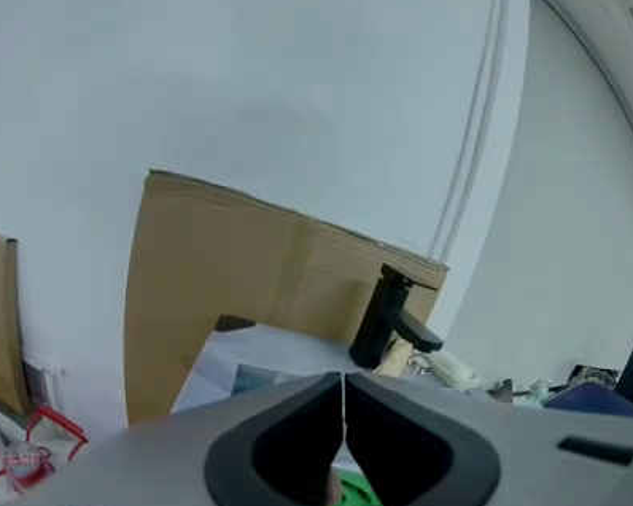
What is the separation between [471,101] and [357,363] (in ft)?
2.09

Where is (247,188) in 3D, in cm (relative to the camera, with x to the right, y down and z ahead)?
(-12.5, -11.5, 41.9)

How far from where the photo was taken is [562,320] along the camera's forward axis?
35.48 inches

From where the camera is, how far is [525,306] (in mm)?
811

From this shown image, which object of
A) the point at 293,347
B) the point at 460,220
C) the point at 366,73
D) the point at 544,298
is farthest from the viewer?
the point at 544,298

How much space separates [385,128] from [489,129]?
260mm

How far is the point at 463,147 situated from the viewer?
46.3cm

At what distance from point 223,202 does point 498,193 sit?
596mm

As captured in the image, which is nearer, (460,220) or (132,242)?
(132,242)

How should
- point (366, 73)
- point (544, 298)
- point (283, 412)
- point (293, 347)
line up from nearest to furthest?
1. point (283, 412)
2. point (293, 347)
3. point (366, 73)
4. point (544, 298)

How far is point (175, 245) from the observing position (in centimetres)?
40.1

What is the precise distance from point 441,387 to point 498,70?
2.452 ft

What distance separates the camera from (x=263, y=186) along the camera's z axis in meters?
0.42

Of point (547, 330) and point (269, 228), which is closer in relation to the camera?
point (269, 228)

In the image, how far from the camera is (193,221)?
1.310ft

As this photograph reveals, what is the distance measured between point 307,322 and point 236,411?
1.247ft

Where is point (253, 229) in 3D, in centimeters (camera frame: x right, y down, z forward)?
(-10.9, -4.0, 41.3)

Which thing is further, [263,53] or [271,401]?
[263,53]

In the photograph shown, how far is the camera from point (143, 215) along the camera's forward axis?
1.271 ft

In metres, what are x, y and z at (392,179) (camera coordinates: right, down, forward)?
(0.151, -0.151, 0.458)

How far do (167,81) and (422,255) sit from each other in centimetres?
60.6

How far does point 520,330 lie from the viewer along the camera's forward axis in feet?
2.74

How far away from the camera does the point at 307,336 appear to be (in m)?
0.43
